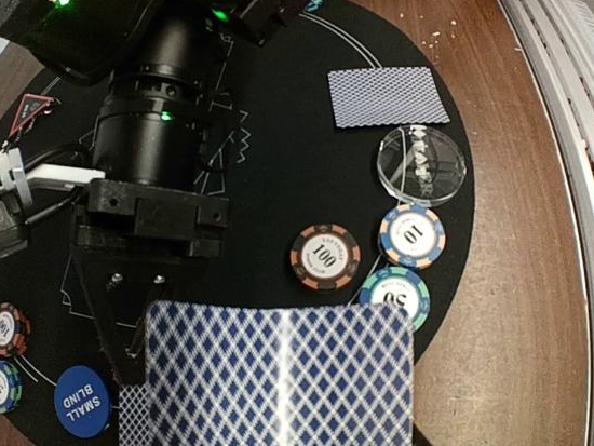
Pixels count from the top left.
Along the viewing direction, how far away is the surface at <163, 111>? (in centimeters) ~15.6 cm
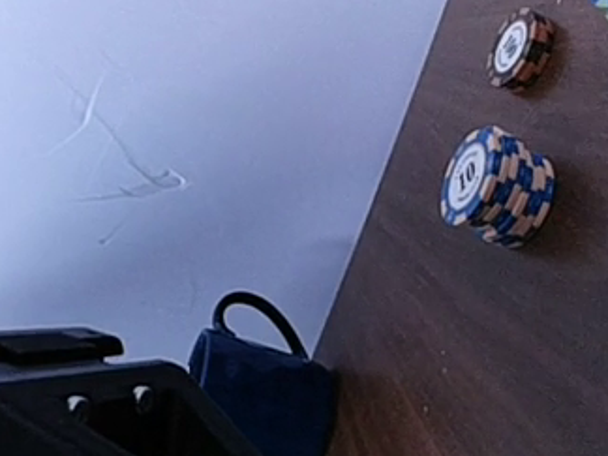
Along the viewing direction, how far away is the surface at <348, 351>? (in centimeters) ~38.8 cm
